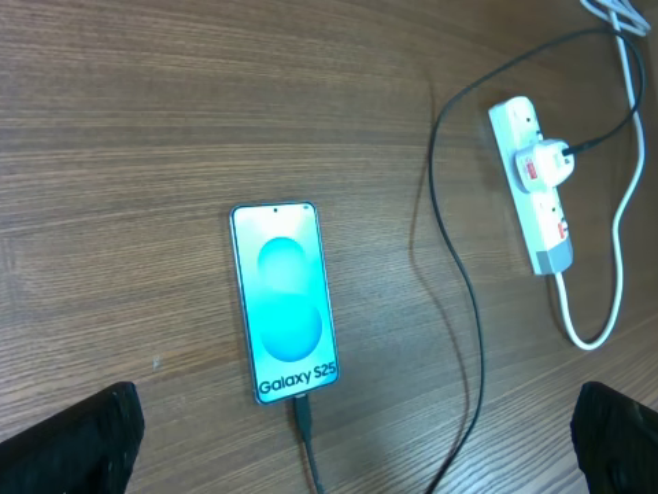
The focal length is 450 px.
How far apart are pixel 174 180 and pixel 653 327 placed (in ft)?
2.31

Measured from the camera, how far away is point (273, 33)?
36.6cm

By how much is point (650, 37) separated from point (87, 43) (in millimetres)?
865

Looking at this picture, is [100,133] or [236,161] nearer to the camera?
[100,133]

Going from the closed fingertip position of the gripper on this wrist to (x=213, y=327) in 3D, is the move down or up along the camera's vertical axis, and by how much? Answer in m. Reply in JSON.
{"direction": "down", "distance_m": 0.022}

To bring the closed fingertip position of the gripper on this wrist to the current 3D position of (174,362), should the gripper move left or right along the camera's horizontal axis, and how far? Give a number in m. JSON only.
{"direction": "left", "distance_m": 0.108}

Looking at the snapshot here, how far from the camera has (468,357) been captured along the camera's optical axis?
1.437 ft

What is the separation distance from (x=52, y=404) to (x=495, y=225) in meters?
0.42

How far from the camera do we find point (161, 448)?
0.29 meters

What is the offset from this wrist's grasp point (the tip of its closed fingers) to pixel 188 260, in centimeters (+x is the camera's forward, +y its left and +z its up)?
(22.0, 10.2, 2.5)

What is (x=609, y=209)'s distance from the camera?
607mm

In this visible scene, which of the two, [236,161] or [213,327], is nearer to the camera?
[213,327]

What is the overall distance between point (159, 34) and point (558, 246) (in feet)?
1.46

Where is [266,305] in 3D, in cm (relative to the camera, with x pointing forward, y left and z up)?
(33.1, 4.5, -4.3)

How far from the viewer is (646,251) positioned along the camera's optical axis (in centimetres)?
65.3

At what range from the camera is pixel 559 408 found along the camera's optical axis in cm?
50.5

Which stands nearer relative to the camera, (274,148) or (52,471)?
(52,471)

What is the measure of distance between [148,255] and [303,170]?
136mm

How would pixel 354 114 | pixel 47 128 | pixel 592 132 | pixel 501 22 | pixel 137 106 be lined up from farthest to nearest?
pixel 592 132 > pixel 501 22 > pixel 354 114 > pixel 137 106 > pixel 47 128

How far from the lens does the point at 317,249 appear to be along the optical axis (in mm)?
355

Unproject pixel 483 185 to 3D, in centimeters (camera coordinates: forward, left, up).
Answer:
(47.4, -16.9, 6.7)

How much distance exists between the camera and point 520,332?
0.48m

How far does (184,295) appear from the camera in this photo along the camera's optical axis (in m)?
0.31

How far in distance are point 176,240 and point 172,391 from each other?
100 mm

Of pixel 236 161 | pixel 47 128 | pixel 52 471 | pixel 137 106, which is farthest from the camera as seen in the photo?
pixel 236 161

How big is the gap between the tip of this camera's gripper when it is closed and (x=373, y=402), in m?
0.30

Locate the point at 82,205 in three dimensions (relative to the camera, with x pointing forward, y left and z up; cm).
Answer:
(28.7, 15.2, 2.6)
